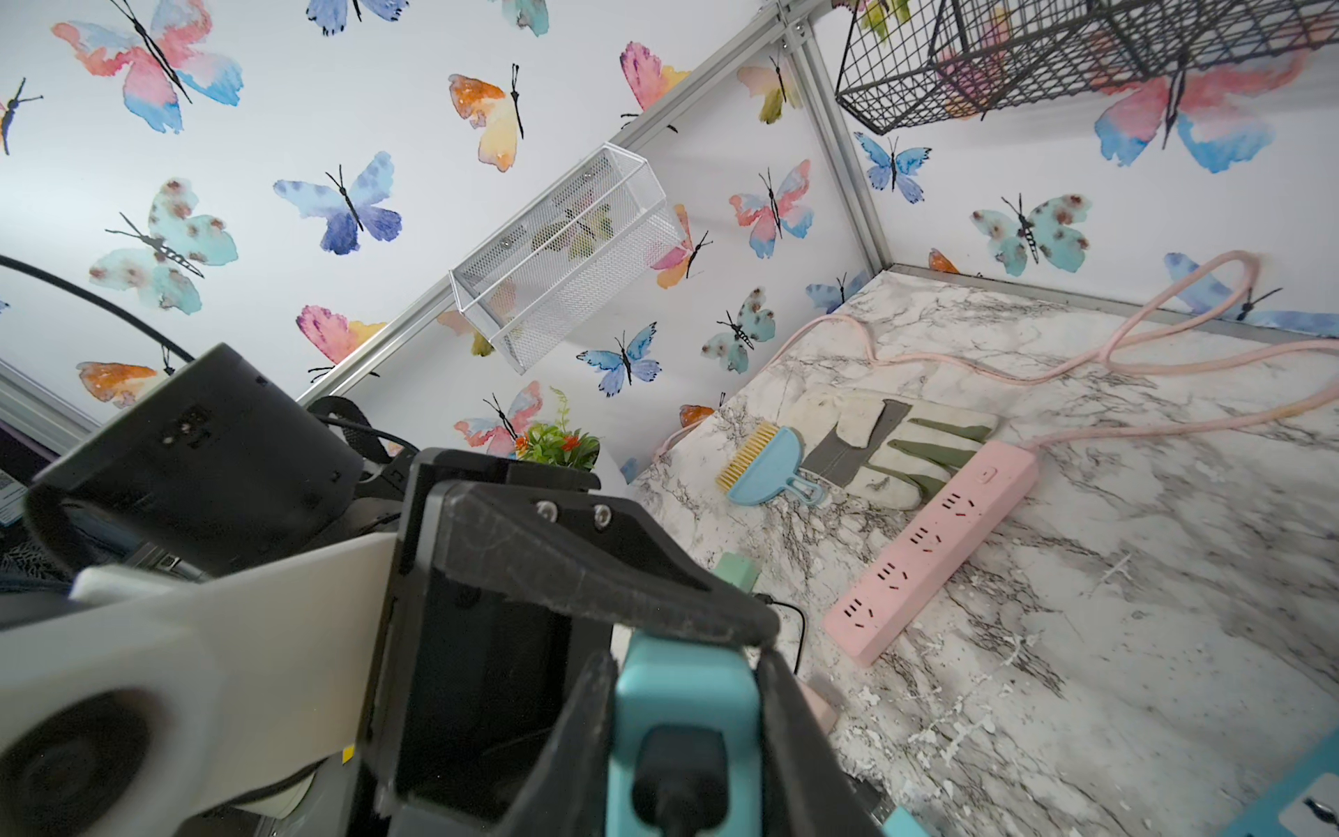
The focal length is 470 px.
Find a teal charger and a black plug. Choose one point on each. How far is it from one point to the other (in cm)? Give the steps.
Teal charger: pixel (684, 696), depth ≈ 7.5 cm
Black plug: pixel (678, 784), depth ≈ 6.4 cm
Difference across the image ≈ 0.6 cm
Depth difference = 7.5 - 6.4 = 1.1 cm
Distance = √(difference across the image² + depth difference²) = √(0.6² + 1.1²) = 1.3 cm
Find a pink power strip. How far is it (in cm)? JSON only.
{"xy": [935, 551], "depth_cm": 39.5}
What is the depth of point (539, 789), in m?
0.06
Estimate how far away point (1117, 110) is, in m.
0.41
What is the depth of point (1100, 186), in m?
0.46
